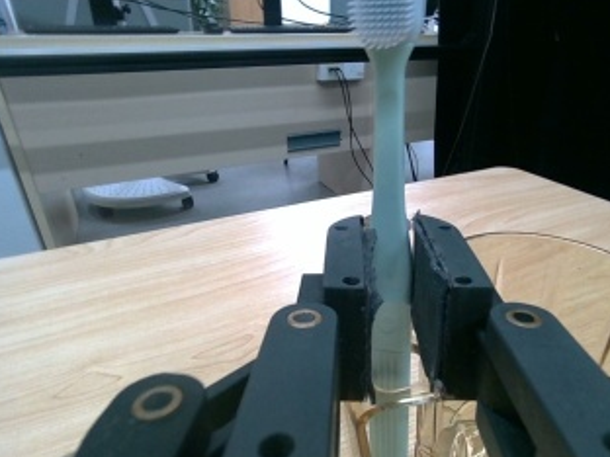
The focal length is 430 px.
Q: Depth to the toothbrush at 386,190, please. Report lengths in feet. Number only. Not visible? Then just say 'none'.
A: 0.4
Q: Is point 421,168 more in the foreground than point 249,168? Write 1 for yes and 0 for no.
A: 1
